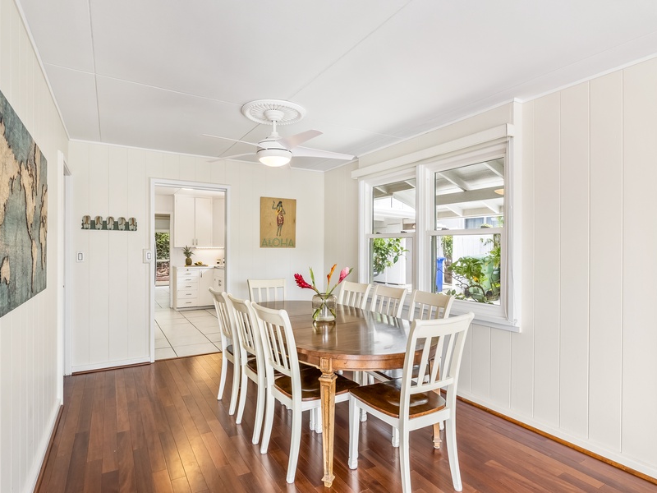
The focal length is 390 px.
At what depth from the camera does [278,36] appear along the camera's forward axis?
2061 mm

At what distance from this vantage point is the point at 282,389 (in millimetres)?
2385

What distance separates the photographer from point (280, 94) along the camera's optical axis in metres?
2.82

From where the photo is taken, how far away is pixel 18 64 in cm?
181

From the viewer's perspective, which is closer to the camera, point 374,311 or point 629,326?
point 629,326

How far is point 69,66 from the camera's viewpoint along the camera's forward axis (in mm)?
2403

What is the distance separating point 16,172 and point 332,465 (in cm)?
206

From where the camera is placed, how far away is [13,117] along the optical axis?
155 cm

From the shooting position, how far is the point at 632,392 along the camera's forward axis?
233 cm

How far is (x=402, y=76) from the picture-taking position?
8.31ft

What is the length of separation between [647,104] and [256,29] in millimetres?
2242

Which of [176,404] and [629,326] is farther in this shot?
[176,404]

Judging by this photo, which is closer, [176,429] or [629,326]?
[629,326]

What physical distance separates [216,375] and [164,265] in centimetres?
791

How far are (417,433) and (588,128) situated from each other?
2338mm

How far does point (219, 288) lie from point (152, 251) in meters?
3.38

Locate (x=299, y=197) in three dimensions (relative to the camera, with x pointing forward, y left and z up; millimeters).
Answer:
(5380, 401, 668)

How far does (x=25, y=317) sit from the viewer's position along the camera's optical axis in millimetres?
1920

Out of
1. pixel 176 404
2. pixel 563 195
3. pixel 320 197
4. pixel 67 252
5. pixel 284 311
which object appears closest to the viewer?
pixel 284 311

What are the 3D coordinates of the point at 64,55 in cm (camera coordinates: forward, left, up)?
(226, 152, 110)

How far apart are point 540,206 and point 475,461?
5.77ft

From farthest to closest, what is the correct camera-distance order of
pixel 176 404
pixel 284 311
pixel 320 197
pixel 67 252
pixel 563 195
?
pixel 320 197, pixel 67 252, pixel 176 404, pixel 563 195, pixel 284 311

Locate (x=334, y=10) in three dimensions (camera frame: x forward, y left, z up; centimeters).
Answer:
(183, -3, 110)
